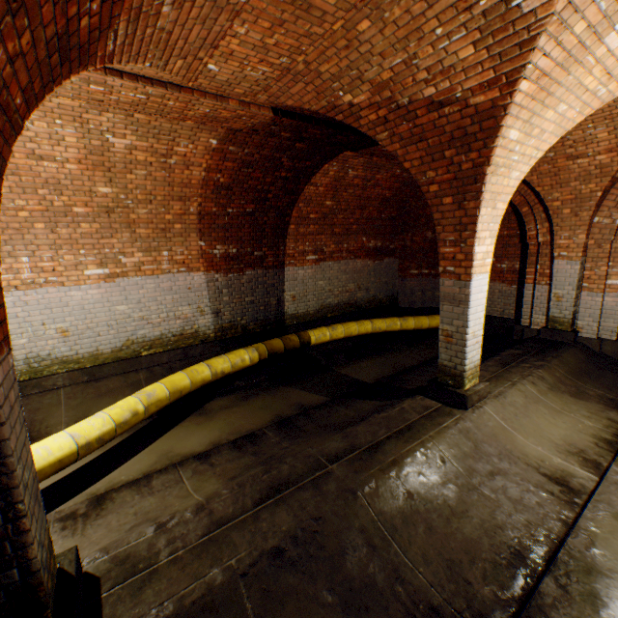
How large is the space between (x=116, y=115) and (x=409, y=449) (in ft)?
19.5

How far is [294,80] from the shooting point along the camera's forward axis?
3789mm

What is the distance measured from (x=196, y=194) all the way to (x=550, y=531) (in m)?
7.14

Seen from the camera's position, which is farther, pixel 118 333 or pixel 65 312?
pixel 118 333

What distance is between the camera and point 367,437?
12.5 ft

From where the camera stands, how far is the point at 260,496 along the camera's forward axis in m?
2.97

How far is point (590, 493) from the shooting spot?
10.9ft

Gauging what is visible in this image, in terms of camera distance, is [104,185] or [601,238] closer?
[104,185]

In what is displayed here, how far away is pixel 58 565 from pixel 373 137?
208 inches

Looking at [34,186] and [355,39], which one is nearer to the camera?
[355,39]

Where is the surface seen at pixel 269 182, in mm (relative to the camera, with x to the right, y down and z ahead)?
(-869, -2801, 6867)

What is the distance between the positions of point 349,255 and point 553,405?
6136mm

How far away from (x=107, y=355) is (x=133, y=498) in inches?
140

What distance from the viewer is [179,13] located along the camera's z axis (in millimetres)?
2480

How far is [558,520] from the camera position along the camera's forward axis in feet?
9.80

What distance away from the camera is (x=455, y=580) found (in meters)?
2.48

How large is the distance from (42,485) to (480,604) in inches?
193

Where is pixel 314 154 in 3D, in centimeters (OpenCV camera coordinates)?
(11, -328, 659)

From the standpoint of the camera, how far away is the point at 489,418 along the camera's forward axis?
425 centimetres

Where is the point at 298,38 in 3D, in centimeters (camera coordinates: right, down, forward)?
(-10, -270, 308)

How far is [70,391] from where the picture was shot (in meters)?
5.59

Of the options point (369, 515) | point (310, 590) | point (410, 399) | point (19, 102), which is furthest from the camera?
point (410, 399)

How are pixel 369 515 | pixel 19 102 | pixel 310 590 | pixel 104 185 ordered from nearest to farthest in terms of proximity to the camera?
pixel 19 102 → pixel 310 590 → pixel 369 515 → pixel 104 185
